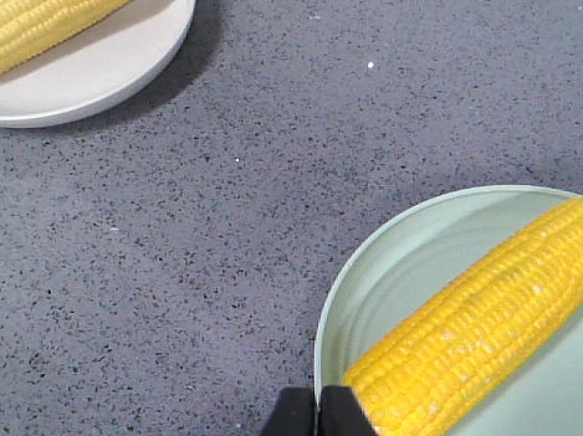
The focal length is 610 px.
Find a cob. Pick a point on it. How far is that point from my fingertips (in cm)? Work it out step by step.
Where the fingertips would meet: at (318, 429), depth ≈ 12.0 cm
Cob: at (422, 378), depth ≈ 24.9 cm
Forward = object depth − fingertip depth = 24.9 − 12.0 = 12.9 cm
Right of the fingertips ≈ 4.2 cm
Down from the fingertips ≈ 1.1 cm
Straight-line distance = √(forward² + right² + down²) = √(12.9² + 4.2² + 1.1²) = 13.6 cm
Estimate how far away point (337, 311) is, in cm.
28.7
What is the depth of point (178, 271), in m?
0.332
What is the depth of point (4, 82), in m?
0.394
